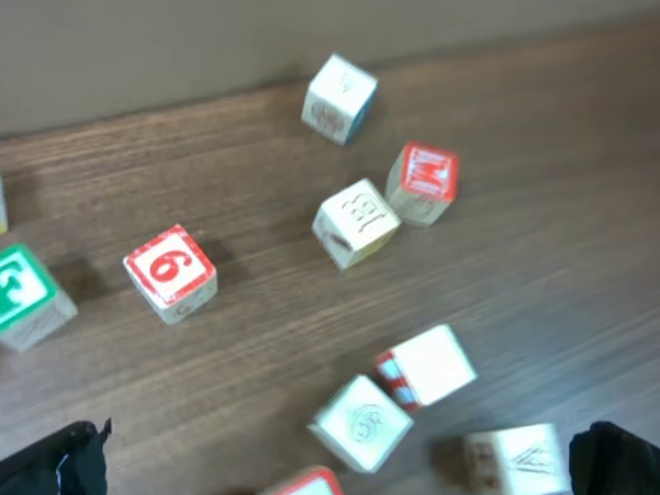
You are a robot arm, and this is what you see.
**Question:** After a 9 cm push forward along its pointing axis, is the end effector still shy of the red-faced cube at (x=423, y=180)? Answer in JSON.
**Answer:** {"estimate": true}

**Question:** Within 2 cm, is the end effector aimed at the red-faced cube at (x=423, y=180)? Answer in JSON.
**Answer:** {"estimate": false}

